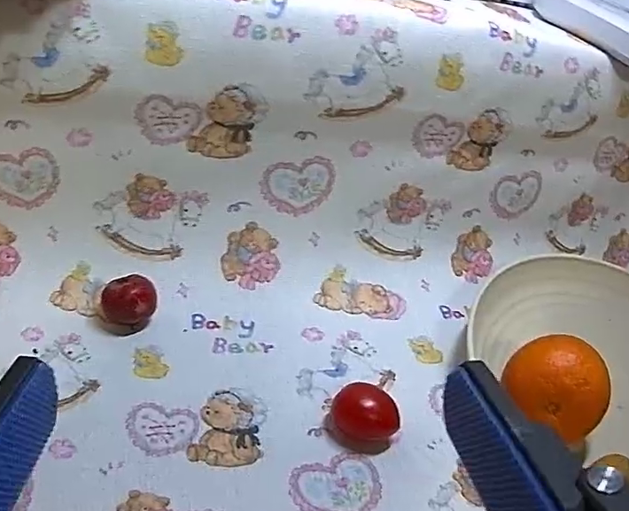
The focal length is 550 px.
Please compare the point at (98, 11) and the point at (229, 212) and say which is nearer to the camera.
the point at (98, 11)
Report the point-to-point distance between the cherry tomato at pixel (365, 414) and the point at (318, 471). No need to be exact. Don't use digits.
three centimetres
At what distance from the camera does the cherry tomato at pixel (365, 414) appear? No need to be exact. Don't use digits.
twenty-one centimetres
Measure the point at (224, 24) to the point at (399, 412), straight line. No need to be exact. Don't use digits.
eighteen centimetres
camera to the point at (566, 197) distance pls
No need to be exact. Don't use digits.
thirty-two centimetres
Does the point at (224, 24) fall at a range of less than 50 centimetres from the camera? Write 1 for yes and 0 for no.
1
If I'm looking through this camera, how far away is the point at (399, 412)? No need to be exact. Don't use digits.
twenty-three centimetres
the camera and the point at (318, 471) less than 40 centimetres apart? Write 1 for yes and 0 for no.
1
